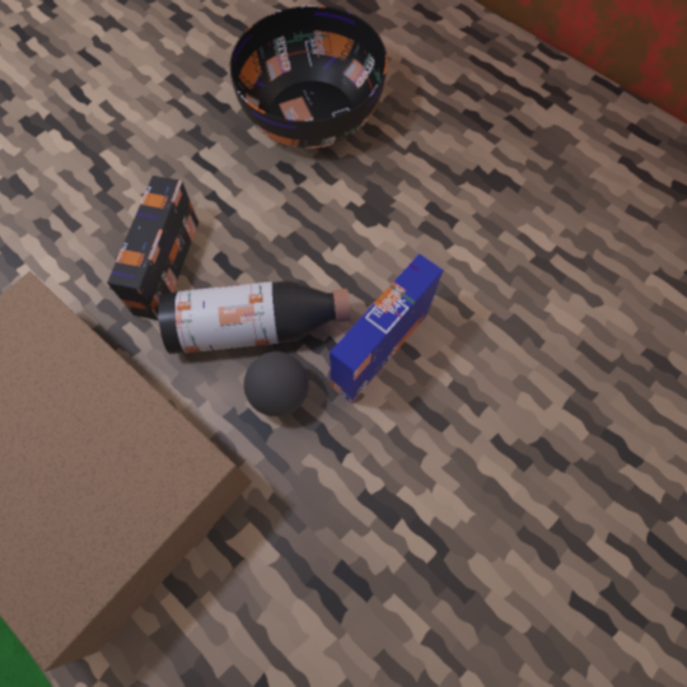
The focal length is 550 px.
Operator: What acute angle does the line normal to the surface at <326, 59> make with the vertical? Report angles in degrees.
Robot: 51 deg.
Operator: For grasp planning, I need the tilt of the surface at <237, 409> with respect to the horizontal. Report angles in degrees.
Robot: 0 deg.
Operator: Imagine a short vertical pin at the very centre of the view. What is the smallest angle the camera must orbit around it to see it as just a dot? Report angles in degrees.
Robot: 22 deg.
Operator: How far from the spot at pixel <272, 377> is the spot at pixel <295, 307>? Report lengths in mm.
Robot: 68 mm.
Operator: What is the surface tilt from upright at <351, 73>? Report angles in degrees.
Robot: 41 deg.
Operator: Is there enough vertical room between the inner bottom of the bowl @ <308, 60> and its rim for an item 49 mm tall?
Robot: Yes.
